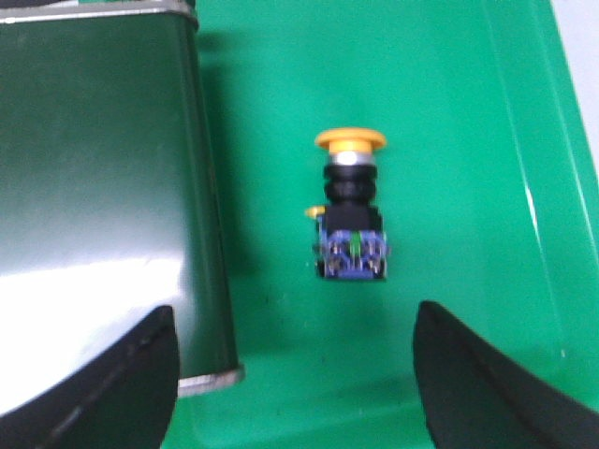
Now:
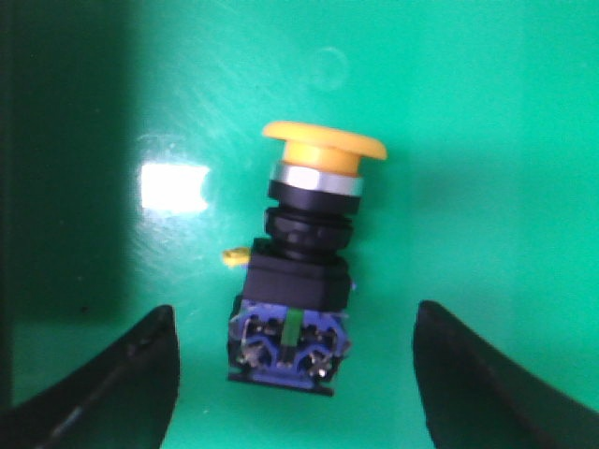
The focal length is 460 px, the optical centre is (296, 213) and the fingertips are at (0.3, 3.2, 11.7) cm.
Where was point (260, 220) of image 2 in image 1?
[321, 192]
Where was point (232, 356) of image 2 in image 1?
[324, 268]
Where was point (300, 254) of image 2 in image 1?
[351, 202]
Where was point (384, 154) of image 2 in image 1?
[385, 142]
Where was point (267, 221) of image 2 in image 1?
[326, 191]
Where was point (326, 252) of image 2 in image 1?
[364, 200]
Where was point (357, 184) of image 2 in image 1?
[375, 159]
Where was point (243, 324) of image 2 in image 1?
[327, 246]
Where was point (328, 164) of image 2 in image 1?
[358, 148]
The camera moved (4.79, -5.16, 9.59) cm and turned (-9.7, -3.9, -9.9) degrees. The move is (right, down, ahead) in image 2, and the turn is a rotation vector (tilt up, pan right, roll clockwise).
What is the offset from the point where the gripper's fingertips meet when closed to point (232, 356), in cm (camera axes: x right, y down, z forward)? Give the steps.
Same point in image 1: (324, 268)
Lens distortion: small
Without the rotation = (324, 268) rotated by (9.7, 3.9, 9.9) degrees = (352, 197)
Parallax in y = 197 - 356 = -159 px
Pixels from centre = 197 - 213 = -16 px
Depth = (focal length * move down - pixels from centre * move ahead) / parallax = (460 * (-5.16) - (-16) * 9.59) / (-159) = (-2373.6 - (-153.44)) / (-159) = -2220.16 / (-159) = 14.0 cm
Right of the camera = (x - centre x) * depth / focal length = (232 - 296) * 14.0 / 460 = -1.9 cm
Down from the camera = (y - centre y) * depth / focal length = (356 - 213) * 14.0 / 460 = 4.4 cm
From the fingertips = (right, down, depth) - fingertips = (-1.9, 4.4, 14.0) - (0.3, 3.2, 11.7) = (-2.2, 1.2, 2.3) cm
Would closing now pinch that exact spot? no
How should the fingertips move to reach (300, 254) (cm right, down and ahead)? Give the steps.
Same point in image 1: (351, 202)
Lens distortion: small
Without the rotation = (351, 202) rotated by (9.7, 3.9, 9.9) degrees = (392, 136)
Parallax in y = 136 - 254 = -118 px
Pixels from centre = 136 - 213 = -77 px
Depth = (focal length * move down - pixels from centre * move ahead) / parallax = (460 * (-5.16) - (-77) * 9.59) / (-118) = (-2373.6 - (-738.43)) / (-118) = -1635.17 / (-118) = 13.9 cm
Right of the camera = (x - centre x) * depth / focal length = (300 - 296) * 13.9 / 460 = 0.1 cm
Down from the camera = (y - centre y) * depth / focal length = (254 - 213) * 13.9 / 460 = 1.2 cm
From the fingertips = (right, down, depth) - fingertips = (0.1, 1.2, 13.9) - (0.3, 3.2, 11.7) = (-0.2, -2.0, 2.2) cm
Would closing now pinch that exact spot? no
